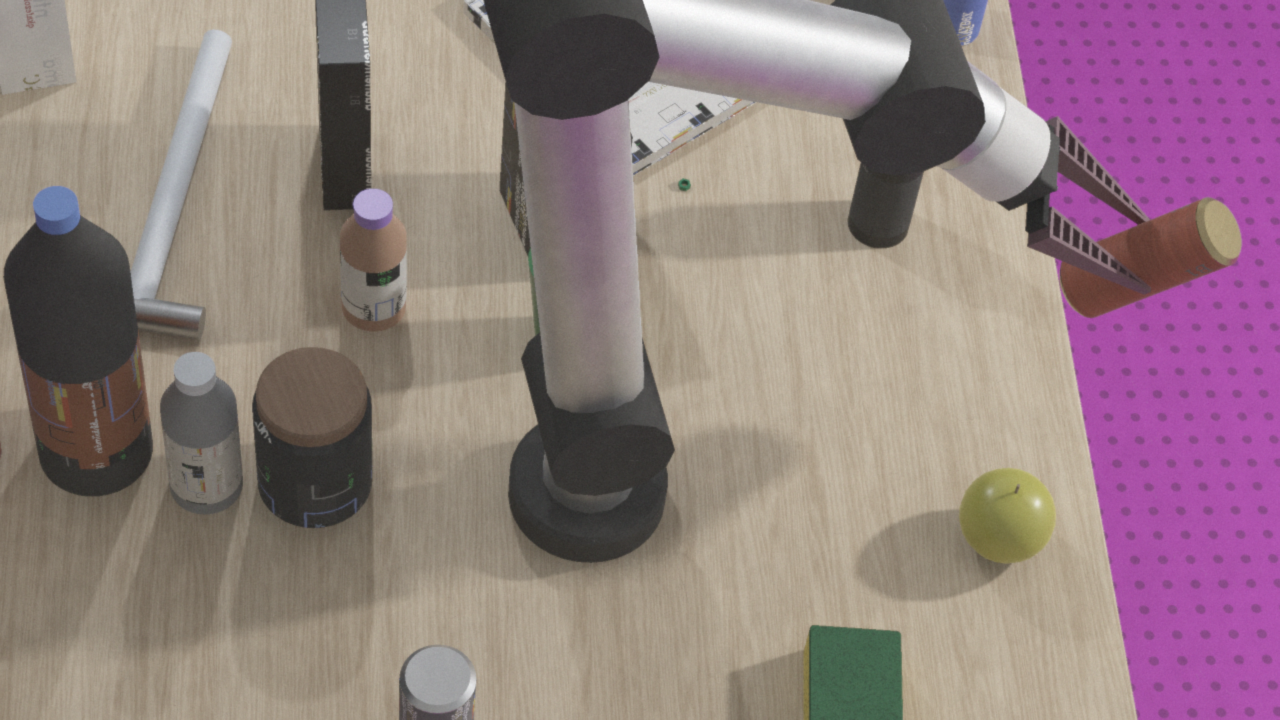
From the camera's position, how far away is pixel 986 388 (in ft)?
7.183

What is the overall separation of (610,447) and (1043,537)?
1.164 ft

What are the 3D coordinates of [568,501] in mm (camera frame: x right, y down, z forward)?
(-54, 108, 2045)

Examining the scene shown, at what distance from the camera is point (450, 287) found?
2205 millimetres

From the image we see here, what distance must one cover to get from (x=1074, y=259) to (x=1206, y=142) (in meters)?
1.483

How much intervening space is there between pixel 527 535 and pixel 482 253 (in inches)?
10.91

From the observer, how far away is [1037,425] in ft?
7.127

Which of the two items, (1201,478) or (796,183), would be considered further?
(1201,478)

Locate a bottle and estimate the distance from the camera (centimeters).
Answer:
[201,437], 197.6 centimeters

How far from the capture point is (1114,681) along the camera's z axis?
6.707ft

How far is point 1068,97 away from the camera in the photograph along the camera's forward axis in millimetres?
3381

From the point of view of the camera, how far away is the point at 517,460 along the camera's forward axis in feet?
6.804

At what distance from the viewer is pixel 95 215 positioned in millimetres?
2218

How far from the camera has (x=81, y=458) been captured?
6.632 feet

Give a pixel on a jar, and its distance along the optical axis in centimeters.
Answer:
(313, 437), 196.2 centimeters

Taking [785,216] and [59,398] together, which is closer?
[59,398]

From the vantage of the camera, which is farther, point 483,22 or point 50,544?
point 483,22

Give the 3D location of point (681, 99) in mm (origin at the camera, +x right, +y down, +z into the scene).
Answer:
(36, -224, 2316)

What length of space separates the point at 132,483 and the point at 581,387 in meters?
0.395
